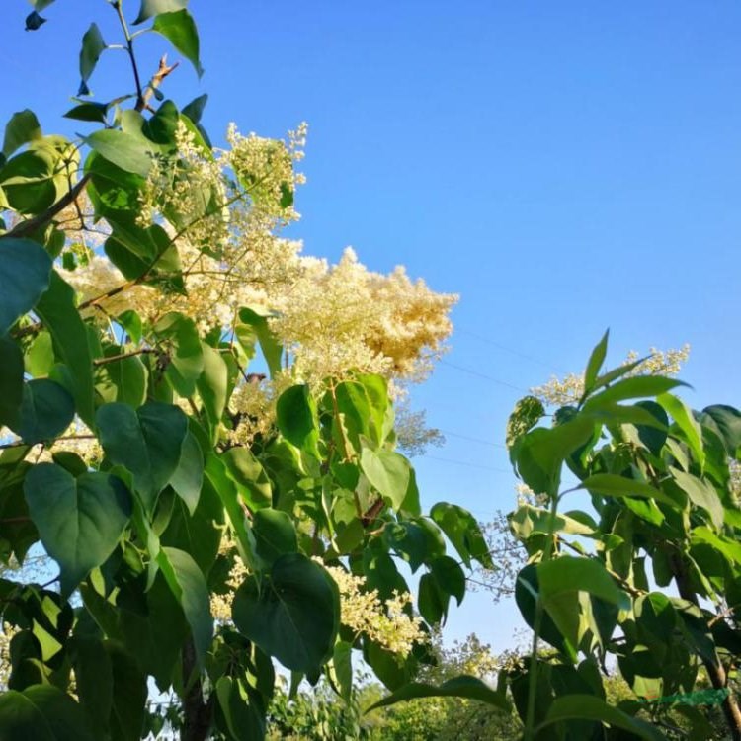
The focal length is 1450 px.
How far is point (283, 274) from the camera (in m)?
1.338
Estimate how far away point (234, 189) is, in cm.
132.1
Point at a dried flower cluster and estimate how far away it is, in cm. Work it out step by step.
Location: (646, 368)
Edge pixels: (534, 395), (688, 354)
Apparent size = sqrt((688 - 534)^2 + (395 - 354)^2) = 159 px
Actual size ≈ 19.1 cm
Distance = focal length * actual size / apparent size = 1450 * 19.1 / 159 = 174.2 cm
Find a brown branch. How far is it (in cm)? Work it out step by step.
Location: (123, 356)
Edge pixels: (93, 363), (155, 349)
Apparent size = sqrt((155 - 93)^2 + (363 - 349)^2) = 64 px
Actual size ≈ 5.5 cm
Distance = focal length * actual size / apparent size = 1450 * 5.5 / 64 = 124.6 cm
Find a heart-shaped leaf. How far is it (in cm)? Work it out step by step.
Location: (76, 518)
Edge pixels: (58, 465), (93, 567)
Apparent size = sqrt((93 - 58)^2 + (567 - 465)^2) = 108 px
Actual size ≈ 8.1 cm
Distance = focal length * actual size / apparent size = 1450 * 8.1 / 108 = 108.8 cm
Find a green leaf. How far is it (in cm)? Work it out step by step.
Location: (70, 342)
Edge pixels: (52, 273), (92, 425)
Apparent size = sqrt((92 - 52)^2 + (425 - 273)^2) = 157 px
Actual size ≈ 12.1 cm
Distance = focal length * actual size / apparent size = 1450 * 12.1 / 157 = 111.8 cm
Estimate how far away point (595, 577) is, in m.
0.913
